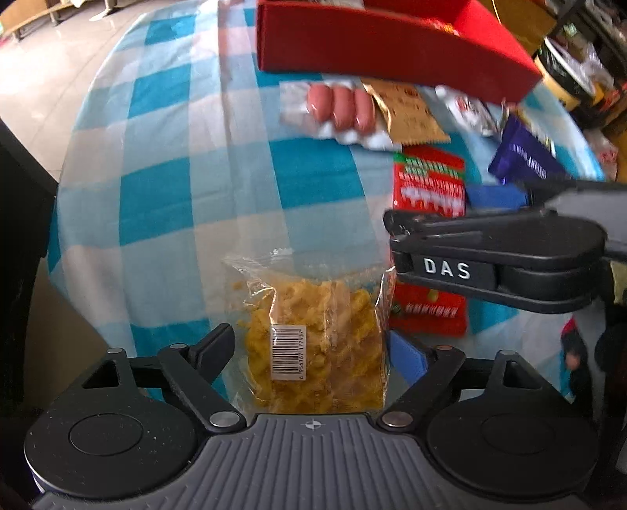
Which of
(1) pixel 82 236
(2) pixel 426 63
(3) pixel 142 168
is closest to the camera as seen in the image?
(1) pixel 82 236

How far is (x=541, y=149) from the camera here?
0.654 feet

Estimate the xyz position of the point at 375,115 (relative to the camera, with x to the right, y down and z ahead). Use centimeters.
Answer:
(4.5, -10.8, 19.0)

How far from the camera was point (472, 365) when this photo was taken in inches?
3.44

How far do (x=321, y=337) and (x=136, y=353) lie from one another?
111mm

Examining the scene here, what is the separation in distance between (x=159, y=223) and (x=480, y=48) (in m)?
0.288

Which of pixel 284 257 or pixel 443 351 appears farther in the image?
pixel 284 257

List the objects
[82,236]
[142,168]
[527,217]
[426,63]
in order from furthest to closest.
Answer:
1. [426,63]
2. [142,168]
3. [82,236]
4. [527,217]

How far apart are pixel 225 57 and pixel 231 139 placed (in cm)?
10.0

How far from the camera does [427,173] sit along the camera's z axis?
0.189 m

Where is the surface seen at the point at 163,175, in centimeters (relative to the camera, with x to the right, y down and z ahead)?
(-10.0, -6.0, 17.2)

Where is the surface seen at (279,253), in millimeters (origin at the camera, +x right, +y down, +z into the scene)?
(-19, -7, 171)

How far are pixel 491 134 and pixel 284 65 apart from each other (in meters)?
0.187

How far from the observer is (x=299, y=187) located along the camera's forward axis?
0.181 m

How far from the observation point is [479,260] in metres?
0.090

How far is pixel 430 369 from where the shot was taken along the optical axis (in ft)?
0.274

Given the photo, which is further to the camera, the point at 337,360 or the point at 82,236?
the point at 82,236

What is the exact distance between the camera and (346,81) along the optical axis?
201 mm

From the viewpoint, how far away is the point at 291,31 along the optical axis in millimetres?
164

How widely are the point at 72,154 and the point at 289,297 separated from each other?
0.207 metres

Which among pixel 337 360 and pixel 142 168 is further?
pixel 142 168

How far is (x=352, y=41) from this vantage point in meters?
0.176

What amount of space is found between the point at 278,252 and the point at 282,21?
6.51 inches
